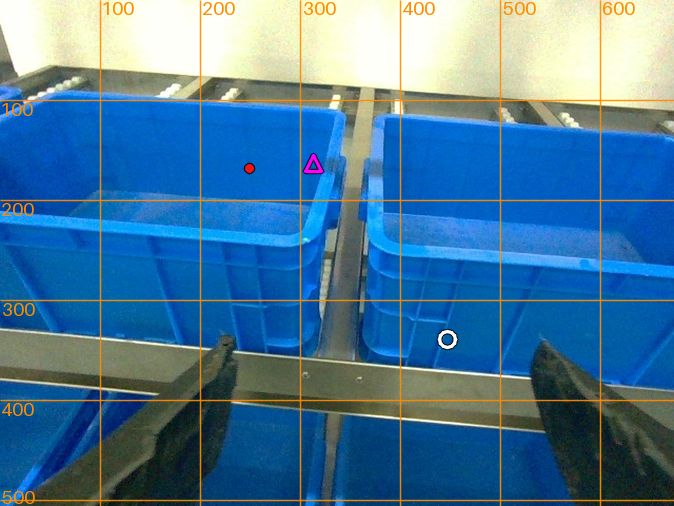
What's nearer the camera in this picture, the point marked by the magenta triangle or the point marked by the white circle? the point marked by the white circle
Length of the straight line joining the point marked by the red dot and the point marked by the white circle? 40.4 centimetres
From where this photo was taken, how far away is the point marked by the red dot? 64.4 centimetres
